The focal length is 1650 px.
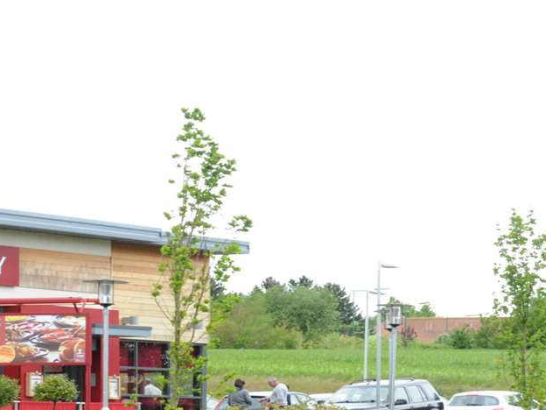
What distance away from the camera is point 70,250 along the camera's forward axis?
47.9 metres

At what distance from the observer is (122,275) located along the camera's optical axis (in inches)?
1951

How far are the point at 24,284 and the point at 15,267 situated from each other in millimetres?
802

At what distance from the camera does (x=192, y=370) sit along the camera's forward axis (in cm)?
2392

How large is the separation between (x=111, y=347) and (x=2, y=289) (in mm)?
3741

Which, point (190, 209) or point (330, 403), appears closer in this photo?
point (190, 209)

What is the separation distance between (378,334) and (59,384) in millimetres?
17254

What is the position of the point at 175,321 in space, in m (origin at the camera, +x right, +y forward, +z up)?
(-1.36, 23.30, -1.63)

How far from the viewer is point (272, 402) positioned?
137 ft

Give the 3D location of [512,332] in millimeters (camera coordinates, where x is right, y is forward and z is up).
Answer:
(5026, 34353, -2672)

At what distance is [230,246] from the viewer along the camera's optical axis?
2218cm

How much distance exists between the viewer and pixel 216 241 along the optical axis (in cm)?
4935

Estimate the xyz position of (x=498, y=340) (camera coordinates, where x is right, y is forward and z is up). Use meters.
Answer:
(4.78, 34.71, -2.87)

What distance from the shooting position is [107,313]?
36678 millimetres

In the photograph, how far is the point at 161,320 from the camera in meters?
50.3

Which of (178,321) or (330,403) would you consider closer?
(178,321)

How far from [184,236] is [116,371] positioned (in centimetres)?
2065

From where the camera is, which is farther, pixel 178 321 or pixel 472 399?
pixel 472 399

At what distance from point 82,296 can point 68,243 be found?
158cm

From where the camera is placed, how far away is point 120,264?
4951 centimetres

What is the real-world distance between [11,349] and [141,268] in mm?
12861

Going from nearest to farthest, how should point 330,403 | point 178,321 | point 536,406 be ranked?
point 178,321 → point 536,406 → point 330,403

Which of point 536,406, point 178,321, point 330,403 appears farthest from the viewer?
point 330,403
